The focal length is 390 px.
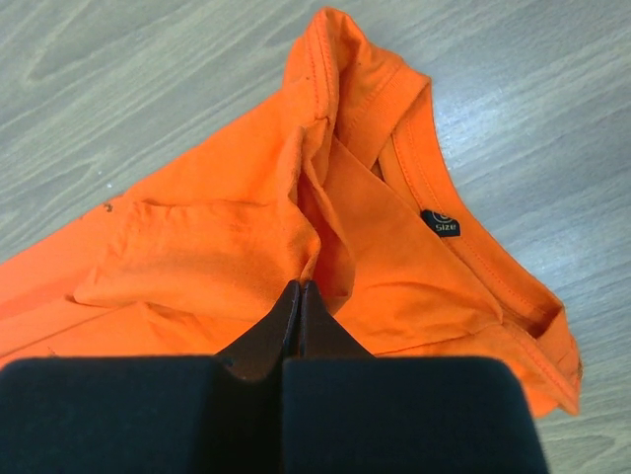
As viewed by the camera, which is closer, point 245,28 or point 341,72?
point 341,72

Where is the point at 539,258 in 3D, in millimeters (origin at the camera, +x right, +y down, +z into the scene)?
(120, 10, 207)

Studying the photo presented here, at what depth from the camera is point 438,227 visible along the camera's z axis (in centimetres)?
20.6

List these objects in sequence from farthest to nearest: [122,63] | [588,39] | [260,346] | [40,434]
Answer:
[122,63] → [588,39] → [260,346] → [40,434]

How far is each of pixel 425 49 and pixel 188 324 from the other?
8.53 inches

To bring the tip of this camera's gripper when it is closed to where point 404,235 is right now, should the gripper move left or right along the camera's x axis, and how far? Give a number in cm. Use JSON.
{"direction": "right", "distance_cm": 5.2}

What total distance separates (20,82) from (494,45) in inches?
12.07

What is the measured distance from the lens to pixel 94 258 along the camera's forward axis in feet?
0.860

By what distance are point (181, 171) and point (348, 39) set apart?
0.122 m

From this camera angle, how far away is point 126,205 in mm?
249

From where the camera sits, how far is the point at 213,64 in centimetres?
23.3

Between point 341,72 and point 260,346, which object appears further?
point 341,72

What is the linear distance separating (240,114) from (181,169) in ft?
0.160

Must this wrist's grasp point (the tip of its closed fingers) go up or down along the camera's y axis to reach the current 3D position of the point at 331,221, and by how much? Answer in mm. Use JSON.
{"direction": "up", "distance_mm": 28}

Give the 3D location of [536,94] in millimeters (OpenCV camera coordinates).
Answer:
(112, -74, 197)

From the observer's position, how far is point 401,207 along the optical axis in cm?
20.4

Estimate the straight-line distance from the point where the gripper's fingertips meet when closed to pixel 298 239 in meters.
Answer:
0.023

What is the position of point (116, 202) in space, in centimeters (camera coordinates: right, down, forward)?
(-13.3, -2.4, 25.3)

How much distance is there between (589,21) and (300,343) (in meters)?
0.212

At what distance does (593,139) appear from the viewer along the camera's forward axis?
0.636 ft

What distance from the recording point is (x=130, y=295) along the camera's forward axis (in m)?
0.246

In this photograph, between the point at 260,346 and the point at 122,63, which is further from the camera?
the point at 122,63

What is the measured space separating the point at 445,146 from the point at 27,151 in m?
0.285

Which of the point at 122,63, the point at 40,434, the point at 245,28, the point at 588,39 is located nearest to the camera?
the point at 40,434

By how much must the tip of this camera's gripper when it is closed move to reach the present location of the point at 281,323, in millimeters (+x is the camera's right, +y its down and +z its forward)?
(-4, 2, -48)

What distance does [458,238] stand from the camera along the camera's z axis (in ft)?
0.685

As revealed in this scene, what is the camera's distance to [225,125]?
0.237 m
